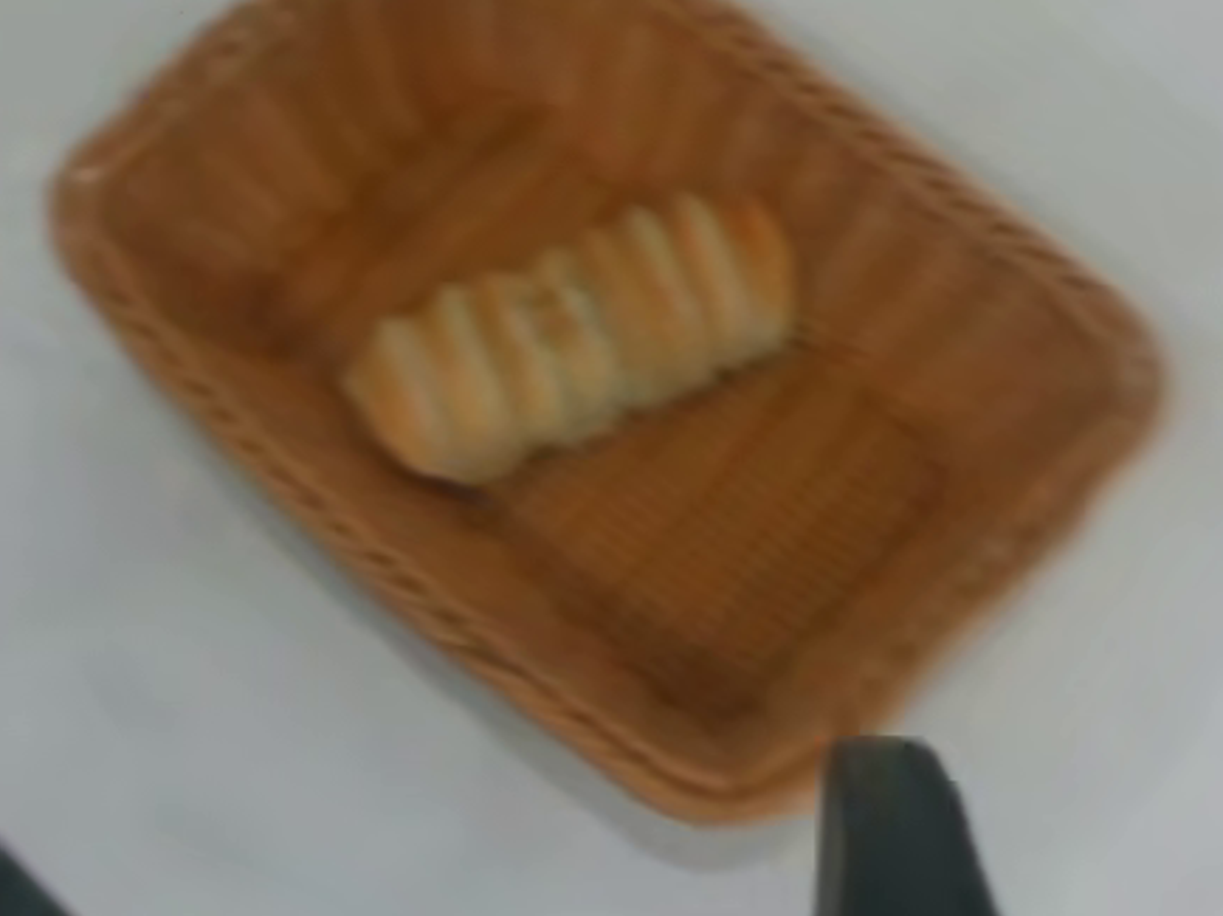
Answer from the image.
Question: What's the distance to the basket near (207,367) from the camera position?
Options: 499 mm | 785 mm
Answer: 499 mm

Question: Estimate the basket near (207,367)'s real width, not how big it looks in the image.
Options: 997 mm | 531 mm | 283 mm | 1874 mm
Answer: 283 mm

